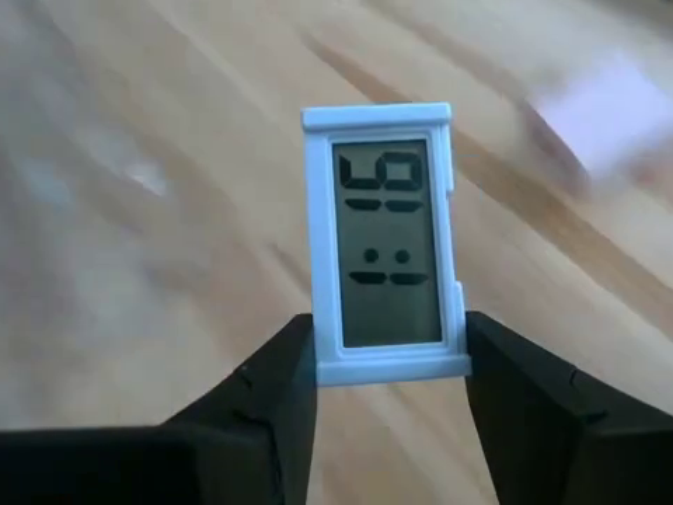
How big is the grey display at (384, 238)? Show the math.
True span ≈ 4.4 cm
Opposite edges: (378, 142), (392, 343)
Apparent span = √((392 − 378)² + (343 − 142)²) = 201 px
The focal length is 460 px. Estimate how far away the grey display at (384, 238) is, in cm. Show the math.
Depth = focal length × true span ÷ apparent span = 460 × 4.4 ÷ 201 = 10.1 cm
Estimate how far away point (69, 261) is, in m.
0.240
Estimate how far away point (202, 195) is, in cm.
23.9
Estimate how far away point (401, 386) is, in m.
0.181
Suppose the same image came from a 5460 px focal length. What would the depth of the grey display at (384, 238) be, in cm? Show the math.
Depth = focal length × true span ÷ apparent span = 5460 × 4.4 ÷ 201 = 119.5 cm
